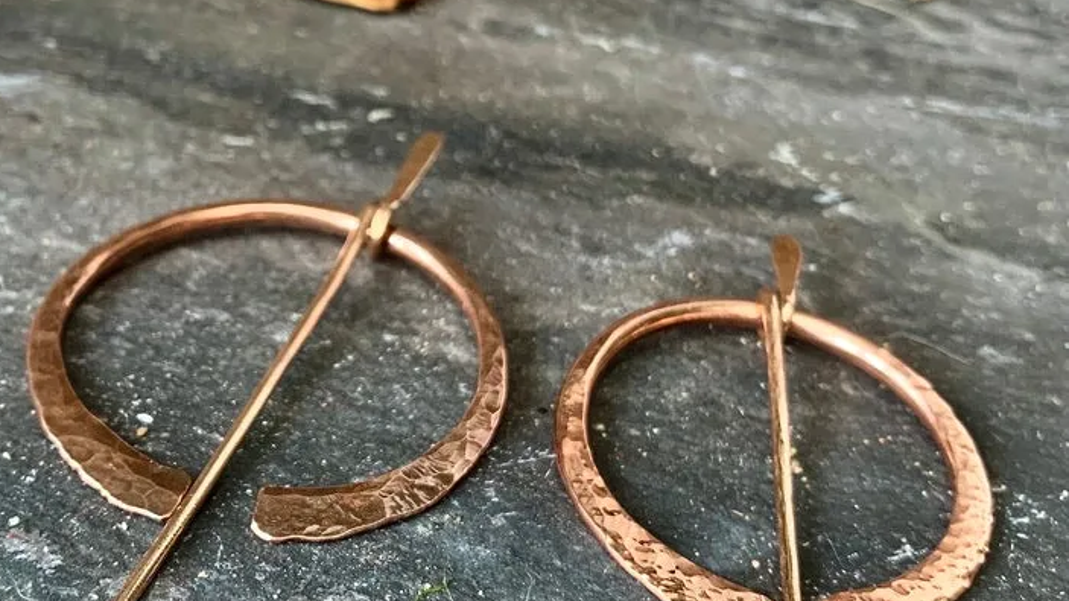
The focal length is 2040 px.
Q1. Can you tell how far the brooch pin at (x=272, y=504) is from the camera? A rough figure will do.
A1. 0.18 meters

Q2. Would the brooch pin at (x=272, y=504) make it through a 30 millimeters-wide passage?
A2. No

